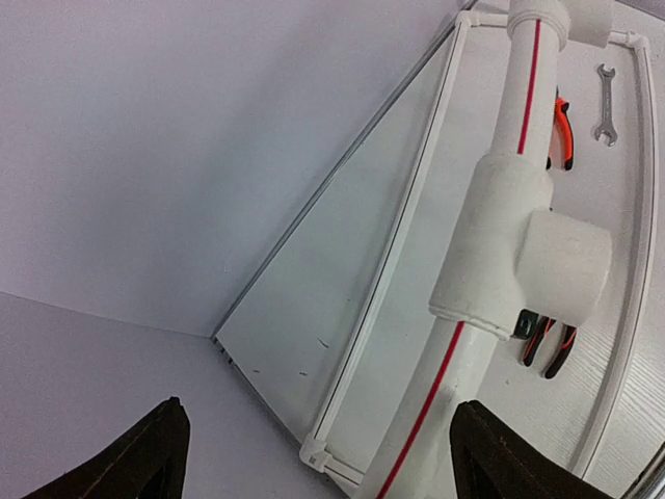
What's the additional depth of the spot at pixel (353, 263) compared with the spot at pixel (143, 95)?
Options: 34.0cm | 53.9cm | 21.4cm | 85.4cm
21.4cm
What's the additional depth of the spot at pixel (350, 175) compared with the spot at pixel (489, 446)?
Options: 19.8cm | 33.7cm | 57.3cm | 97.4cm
57.3cm
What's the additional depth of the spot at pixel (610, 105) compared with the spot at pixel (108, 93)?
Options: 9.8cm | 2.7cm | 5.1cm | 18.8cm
9.8cm
